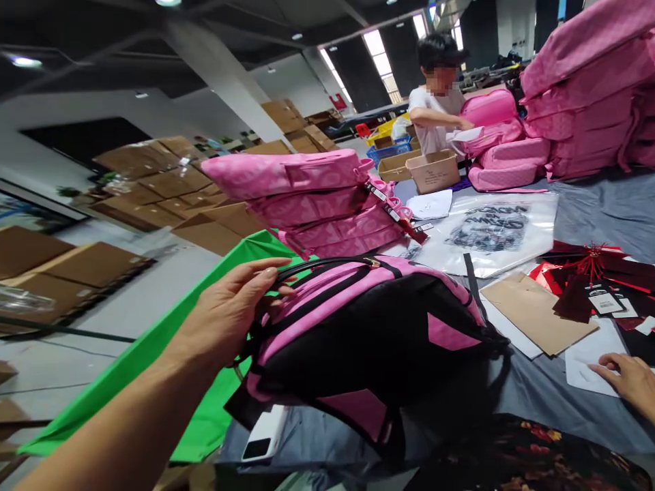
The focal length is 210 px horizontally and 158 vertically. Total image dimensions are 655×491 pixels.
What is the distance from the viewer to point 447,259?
0.714 metres

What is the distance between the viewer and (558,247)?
474 millimetres

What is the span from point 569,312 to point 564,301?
36 mm

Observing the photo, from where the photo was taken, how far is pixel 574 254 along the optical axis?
16.63 inches

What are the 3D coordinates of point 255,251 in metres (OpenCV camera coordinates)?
(-0.691, 0.091, 2.988)

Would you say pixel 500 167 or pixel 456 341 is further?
pixel 500 167

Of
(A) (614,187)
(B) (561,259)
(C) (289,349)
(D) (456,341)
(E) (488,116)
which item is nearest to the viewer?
(C) (289,349)

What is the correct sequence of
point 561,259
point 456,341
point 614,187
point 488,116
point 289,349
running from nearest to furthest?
1. point 289,349
2. point 456,341
3. point 561,259
4. point 614,187
5. point 488,116

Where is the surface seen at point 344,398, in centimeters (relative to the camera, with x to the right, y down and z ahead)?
(1.8, 24.0, 27.3)

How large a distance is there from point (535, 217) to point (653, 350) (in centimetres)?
63.2

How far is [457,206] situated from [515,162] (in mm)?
405

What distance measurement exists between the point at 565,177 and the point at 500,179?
32.8cm

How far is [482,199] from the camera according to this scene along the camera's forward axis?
2.927 feet

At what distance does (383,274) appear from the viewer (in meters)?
0.278

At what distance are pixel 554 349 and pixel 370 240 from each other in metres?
0.822

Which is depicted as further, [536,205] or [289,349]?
[536,205]

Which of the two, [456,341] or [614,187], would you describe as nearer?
[456,341]

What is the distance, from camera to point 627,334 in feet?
0.796

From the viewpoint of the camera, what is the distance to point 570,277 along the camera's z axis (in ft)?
1.196

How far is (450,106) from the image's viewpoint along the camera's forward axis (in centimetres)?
105.2

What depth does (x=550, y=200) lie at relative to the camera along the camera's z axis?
62.3 cm

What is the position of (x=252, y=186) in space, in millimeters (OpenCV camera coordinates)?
(-210, -252, 882)

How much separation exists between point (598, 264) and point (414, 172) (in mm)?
1040
